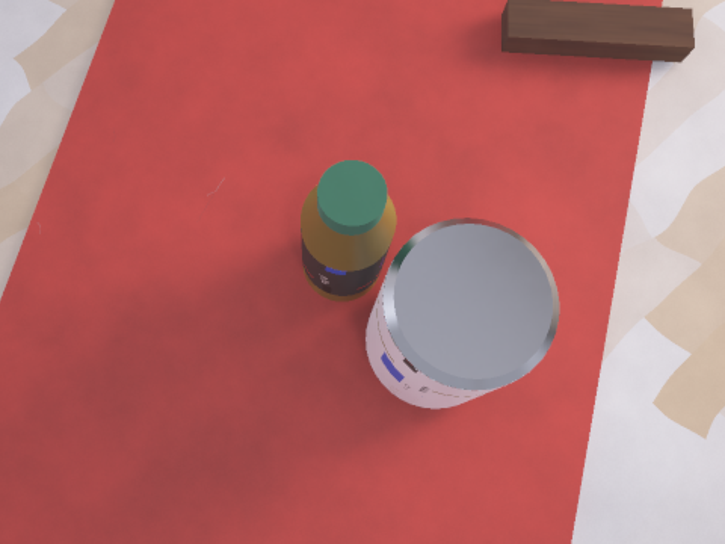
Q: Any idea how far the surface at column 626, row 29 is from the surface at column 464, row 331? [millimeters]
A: 254
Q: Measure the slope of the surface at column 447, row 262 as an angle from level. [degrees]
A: 0
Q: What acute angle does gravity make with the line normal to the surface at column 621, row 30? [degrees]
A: 0
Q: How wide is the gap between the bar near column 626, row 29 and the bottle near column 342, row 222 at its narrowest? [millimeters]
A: 146
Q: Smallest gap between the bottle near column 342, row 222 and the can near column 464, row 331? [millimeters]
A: 8
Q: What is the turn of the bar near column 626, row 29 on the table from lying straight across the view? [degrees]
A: 3
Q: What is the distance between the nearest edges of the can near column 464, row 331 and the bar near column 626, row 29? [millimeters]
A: 151
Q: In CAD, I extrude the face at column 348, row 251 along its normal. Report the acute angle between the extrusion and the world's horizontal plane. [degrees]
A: 23
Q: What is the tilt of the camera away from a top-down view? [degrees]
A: 15
